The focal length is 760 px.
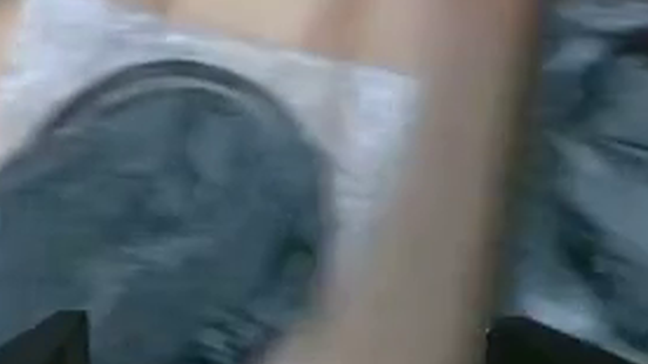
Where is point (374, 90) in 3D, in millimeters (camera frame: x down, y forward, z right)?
(-23, 195, 12)

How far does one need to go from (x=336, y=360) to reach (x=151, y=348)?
4.2 centimetres

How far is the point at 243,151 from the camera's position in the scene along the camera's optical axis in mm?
180

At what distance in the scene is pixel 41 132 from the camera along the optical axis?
0.586ft

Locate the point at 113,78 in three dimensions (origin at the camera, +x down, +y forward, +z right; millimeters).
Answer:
(-25, 183, -52)

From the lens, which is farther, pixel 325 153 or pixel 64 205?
pixel 325 153

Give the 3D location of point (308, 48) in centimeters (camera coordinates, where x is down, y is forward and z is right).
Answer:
(-3.4, 19.6, -0.5)

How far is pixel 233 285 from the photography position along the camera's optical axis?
16.8 cm

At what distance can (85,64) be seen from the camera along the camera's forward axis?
0.186 m

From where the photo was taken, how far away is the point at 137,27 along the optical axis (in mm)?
192

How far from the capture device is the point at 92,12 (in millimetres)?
191

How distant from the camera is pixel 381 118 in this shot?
19.2cm

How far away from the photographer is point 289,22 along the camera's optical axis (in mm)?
198

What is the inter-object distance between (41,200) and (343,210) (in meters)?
0.071

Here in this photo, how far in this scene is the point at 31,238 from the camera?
16.3 cm

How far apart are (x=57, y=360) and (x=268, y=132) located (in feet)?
0.349

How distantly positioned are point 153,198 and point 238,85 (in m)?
0.037

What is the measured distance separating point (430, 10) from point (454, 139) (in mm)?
36

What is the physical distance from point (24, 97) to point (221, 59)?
0.050m
